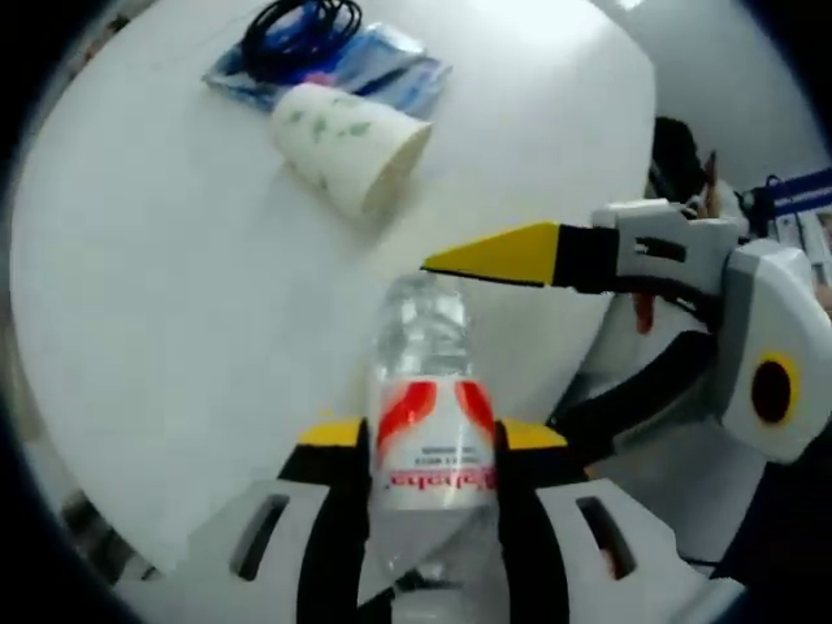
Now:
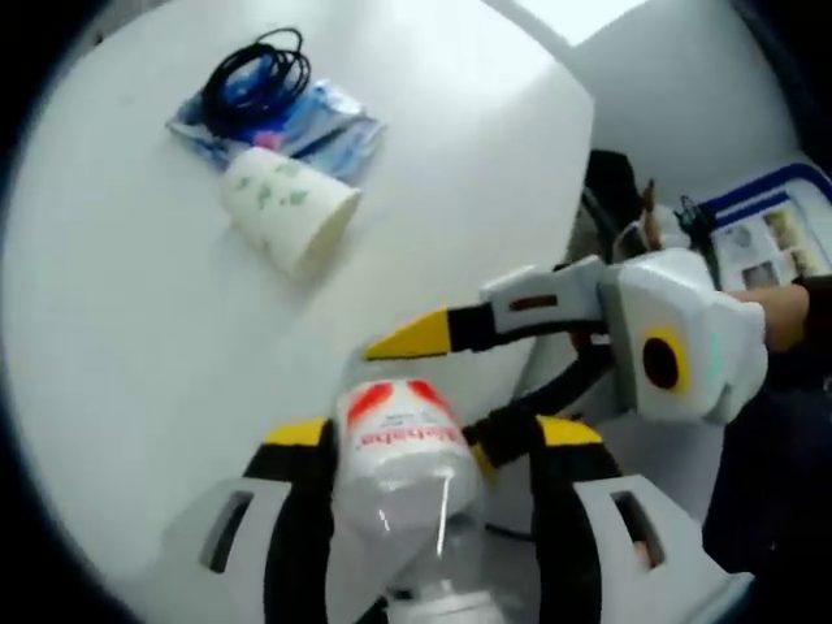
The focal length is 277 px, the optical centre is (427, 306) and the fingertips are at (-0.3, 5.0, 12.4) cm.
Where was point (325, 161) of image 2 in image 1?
[388, 99]
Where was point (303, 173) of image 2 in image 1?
[364, 105]
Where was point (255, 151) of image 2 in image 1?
[307, 87]
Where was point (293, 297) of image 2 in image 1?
[356, 243]
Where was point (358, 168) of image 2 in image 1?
[425, 106]
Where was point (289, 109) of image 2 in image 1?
[341, 48]
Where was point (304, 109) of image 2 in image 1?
[360, 47]
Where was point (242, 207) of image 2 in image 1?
[295, 142]
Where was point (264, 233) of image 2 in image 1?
[322, 169]
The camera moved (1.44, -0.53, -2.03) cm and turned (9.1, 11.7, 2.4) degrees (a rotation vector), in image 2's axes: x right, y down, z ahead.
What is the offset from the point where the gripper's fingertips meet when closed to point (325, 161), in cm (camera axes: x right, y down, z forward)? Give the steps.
In image 1: (388, 99)
Lens distortion: too large to triangulate
Depth by eye ≈ 19.6 cm
Right of the camera ≈ -8.5 cm
Down from the camera ≈ -12.0 cm
Offset = (right, down, depth) - fingertips = (-8.5, -12.0, 19.6) - (-0.3, 5.0, 12.4) = (-8.2, -17.0, 7.2) cm
Would the fingertips close on that exact spot? no
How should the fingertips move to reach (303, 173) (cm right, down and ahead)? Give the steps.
In image 1: (364, 105)
Lens distortion: too large to triangulate
Depth by eye ≈ 14.3 cm
Right of the camera ≈ -7.6 cm
Down from the camera ≈ -8.1 cm
Offset = (right, down, depth) - fingertips = (-7.6, -8.1, 14.3) - (-0.3, 5.0, 12.4) = (-7.3, -13.1, 1.9) cm
Would the fingertips close on that exact spot? no
